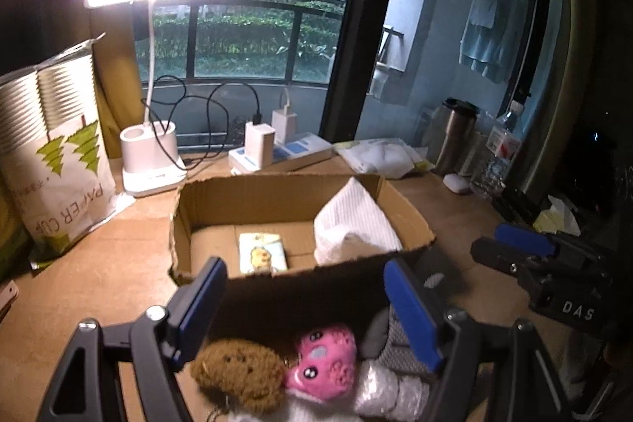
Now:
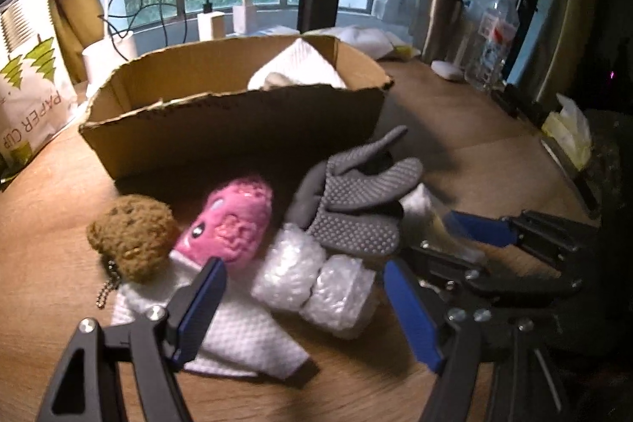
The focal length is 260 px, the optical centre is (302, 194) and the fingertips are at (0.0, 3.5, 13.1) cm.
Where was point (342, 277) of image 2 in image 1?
[413, 393]
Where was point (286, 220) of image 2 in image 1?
[361, 352]
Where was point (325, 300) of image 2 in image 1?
[406, 408]
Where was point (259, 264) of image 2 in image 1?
[356, 390]
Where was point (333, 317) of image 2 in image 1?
[411, 416]
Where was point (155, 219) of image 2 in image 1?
[272, 366]
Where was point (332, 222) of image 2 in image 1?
[397, 353]
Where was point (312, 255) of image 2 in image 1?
[393, 382]
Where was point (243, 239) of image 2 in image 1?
[347, 377]
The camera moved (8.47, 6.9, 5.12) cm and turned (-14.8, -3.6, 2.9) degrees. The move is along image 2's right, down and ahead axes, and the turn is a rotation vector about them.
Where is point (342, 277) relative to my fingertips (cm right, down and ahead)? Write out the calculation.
In image 1: (413, 393)
Lens distortion: too large to triangulate
Depth by eye ≈ 12.1 cm
Right of the camera = (x - centre x) × depth / focal length = (342 - 302) × 12.1 / 260 = 1.9 cm
Down from the camera = (y - centre y) × depth / focal length = (277 - 194) × 12.1 / 260 = 3.9 cm
Offset = (right, down, depth) - fingertips = (1.9, 3.9, 12.1) - (0.0, 3.5, 13.1) = (1.9, 0.4, -1.0) cm
Would the fingertips close on that exact spot? yes
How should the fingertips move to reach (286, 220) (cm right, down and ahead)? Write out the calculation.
In image 1: (361, 352)
Lens distortion: too large to triangulate
Depth by eye ≈ 17.7 cm
Right of the camera = (x - centre x) × depth / focal length = (286 - 302) × 17.7 / 260 = -1.1 cm
Down from the camera = (y - centre y) × depth / focal length = (220 - 194) × 17.7 / 260 = 1.8 cm
Offset = (right, down, depth) - fingertips = (-1.1, 1.8, 17.7) - (0.0, 3.5, 13.1) = (-1.1, -1.7, 4.6) cm
Would the fingertips close on that exact spot? no
